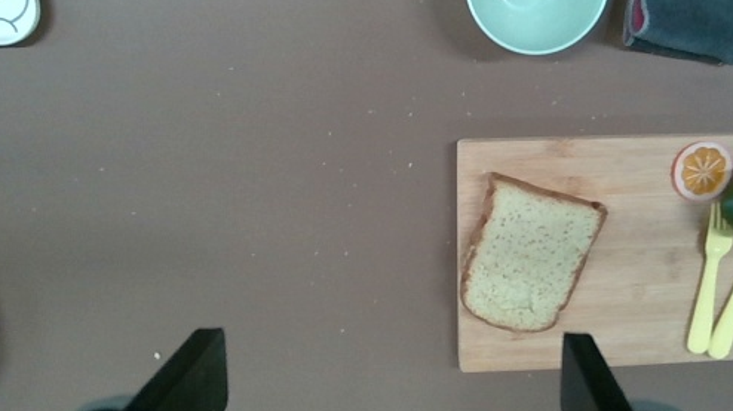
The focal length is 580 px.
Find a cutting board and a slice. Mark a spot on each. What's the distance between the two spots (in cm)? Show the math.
Cutting board: pixel (635, 291), depth: about 56.9 cm
Slice: pixel (533, 235), depth: about 53.5 cm
Difference in the image plane: about 12.5 cm
Depth difference = 56.9 - 53.5 = 3.4 cm
Straight-line distance = sqrt(difference in the image plane^2 + depth difference^2) = sqrt(12.5^2 + 3.4^2) = 13.0 cm
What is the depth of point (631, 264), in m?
0.564
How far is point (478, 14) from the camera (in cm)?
48.6
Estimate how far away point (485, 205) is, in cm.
54.1
